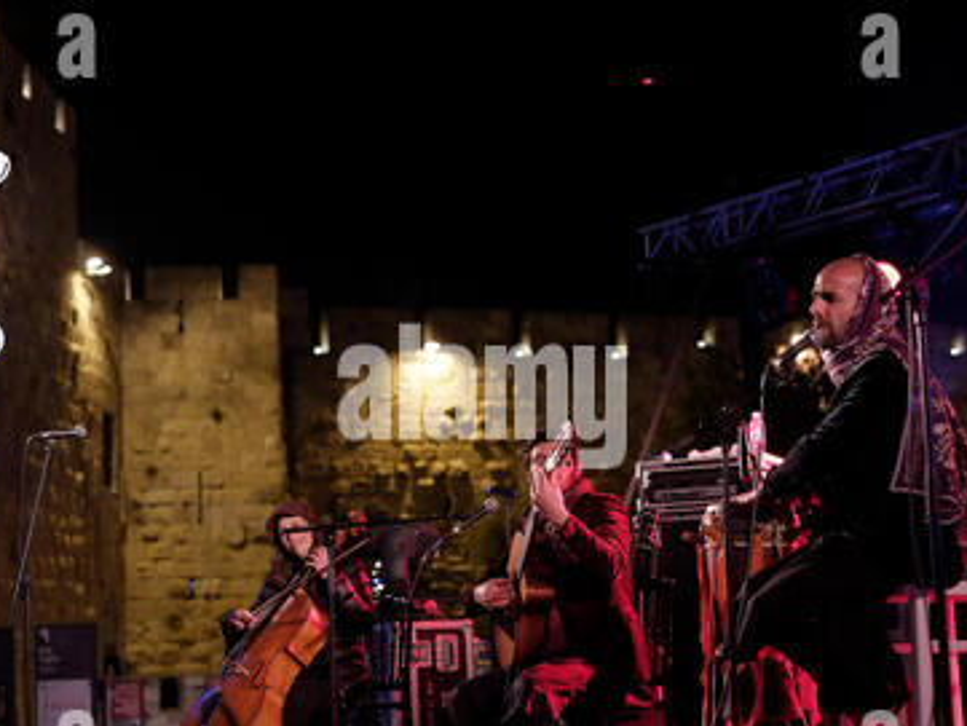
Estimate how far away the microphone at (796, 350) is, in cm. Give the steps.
Edges: (773, 363), (816, 334)
Real span across the view ≈ 15.1 cm
Span in pixels = √((816 - 773)² + (363 - 334)²) = 52 px
Focal length ≈ 1300 px
Distance from the camera = focal length · real span / span in pixels = 1300 · 15.1 / 52 = 377.5 cm
